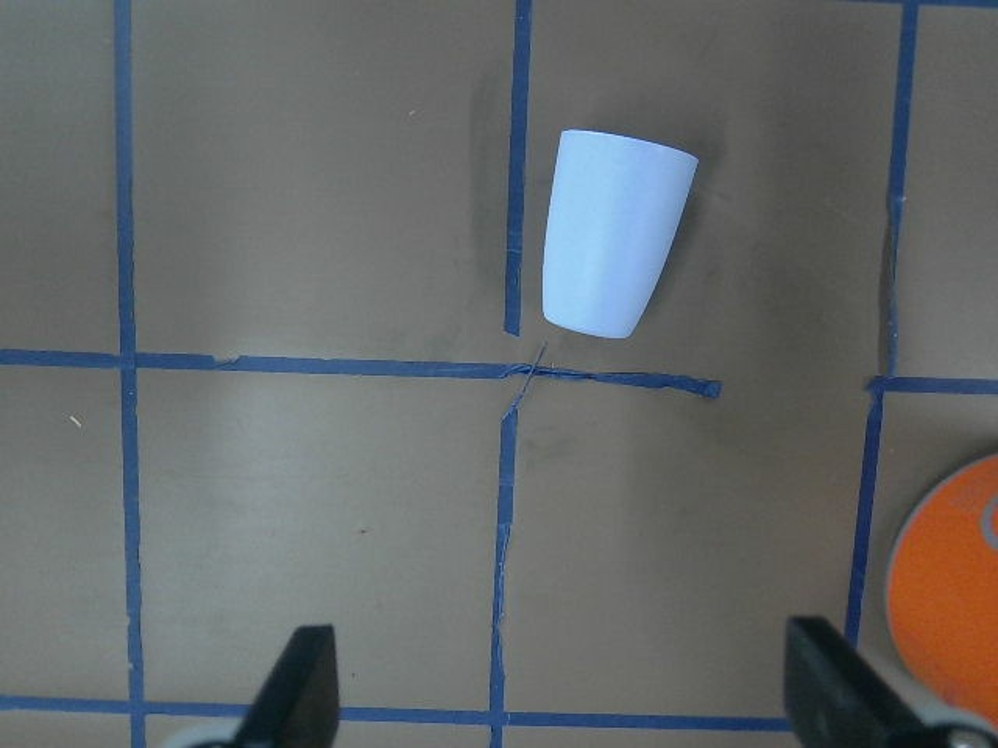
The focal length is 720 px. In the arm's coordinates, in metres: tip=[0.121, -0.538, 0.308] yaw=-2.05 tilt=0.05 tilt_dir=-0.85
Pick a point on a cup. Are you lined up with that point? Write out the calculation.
Cup: at (621, 187)
Spot straight below the gripper: (517, 437)
Gap right in the picture: about 0.056 m
Gap up in the picture: about 0.143 m
Picture right, in the arm's axes = (cos(yaw), sin(yaw)) = (cos(-2.05), sin(-2.05)) = (-0.461, -0.887)
Picture up, in the arm's axes = (-sin(yaw), cos(yaw)) = (0.887, -0.461)
Move = gap right * picture right + gap up * picture up = 0.056 * (-0.461, -0.887) + 0.143 * (0.887, -0.461) = (0.101, -0.116) m
New position = tip + move = (0.121, -0.538) + (0.101, -0.116) = (0.222, -0.654) m
Length of the move = sqrt(0.101^2 + (-0.116)^2) = 0.154 m
Lined up (within 0.02 m)? 0.154 >= 0.02, so no
